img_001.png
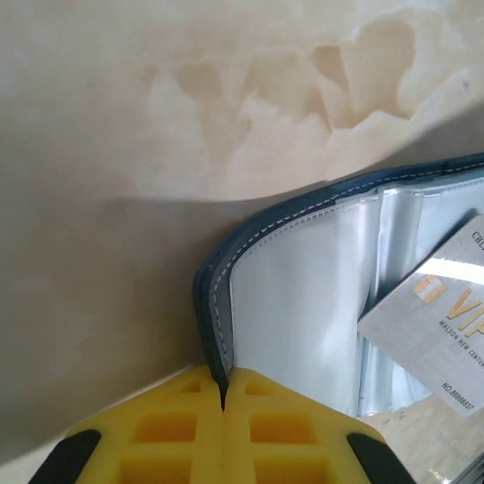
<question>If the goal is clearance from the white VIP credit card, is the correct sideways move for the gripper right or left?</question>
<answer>Left.</answer>
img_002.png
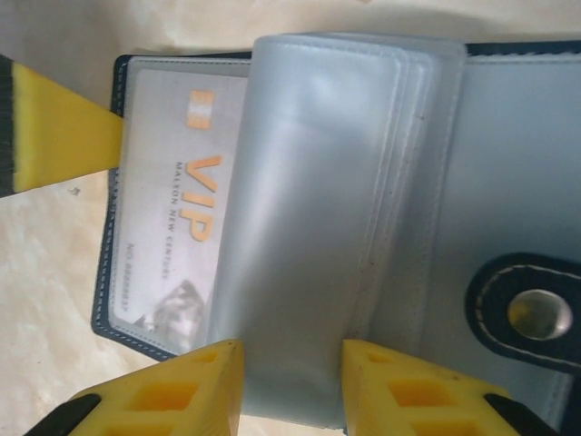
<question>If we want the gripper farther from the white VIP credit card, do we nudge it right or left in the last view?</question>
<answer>Right.</answer>
